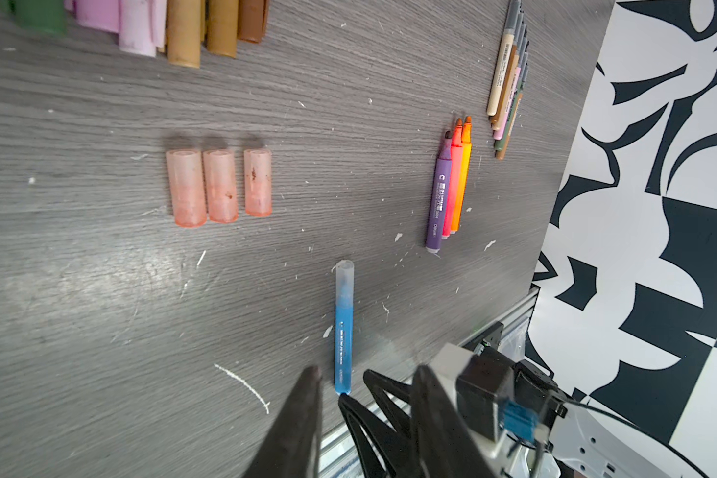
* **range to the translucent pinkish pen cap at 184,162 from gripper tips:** 13 centimeters
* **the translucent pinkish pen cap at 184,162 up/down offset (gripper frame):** up by 3 centimeters
